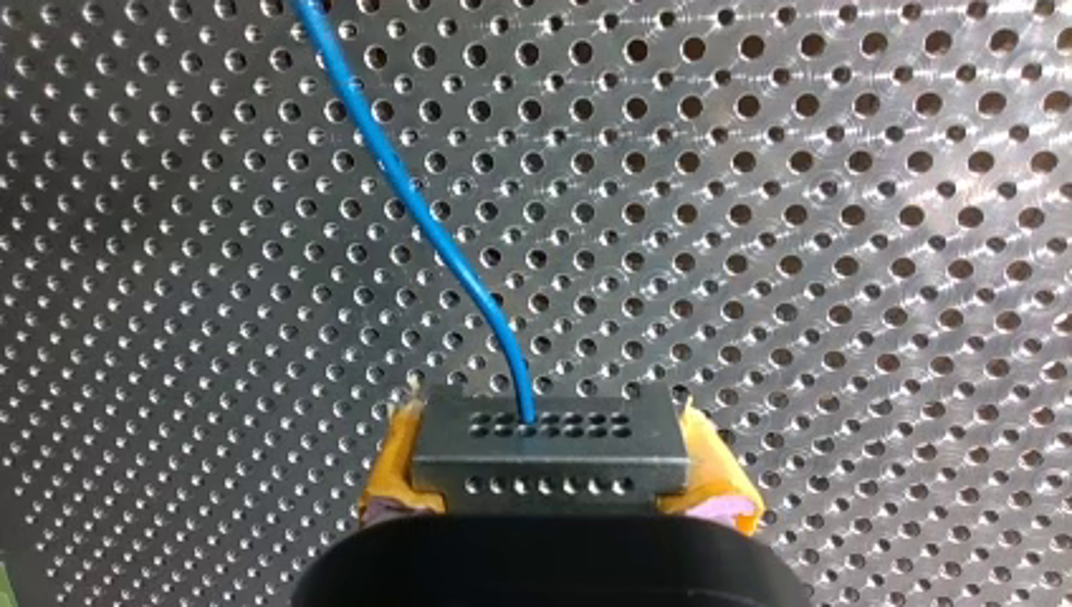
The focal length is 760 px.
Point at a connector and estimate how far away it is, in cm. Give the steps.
Position in the image: (552, 438)
Edges: (413, 447), (683, 447)
Size in pixels = 683 - 413 = 270 px
Actual size ≈ 4.0 cm
Distance from the camera = focal length * actual size / size in pixels = 760 * 4.0 / 270 = 11.3 cm
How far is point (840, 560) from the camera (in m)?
0.347
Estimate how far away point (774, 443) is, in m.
0.332
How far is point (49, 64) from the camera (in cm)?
32.4
